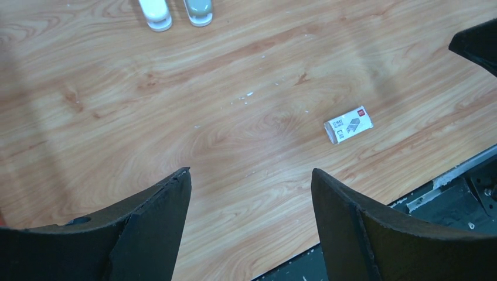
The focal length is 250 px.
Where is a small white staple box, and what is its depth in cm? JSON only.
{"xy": [353, 123], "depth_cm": 32.5}
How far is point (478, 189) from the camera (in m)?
0.354
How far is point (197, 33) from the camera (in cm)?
32.4
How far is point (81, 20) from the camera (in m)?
0.304
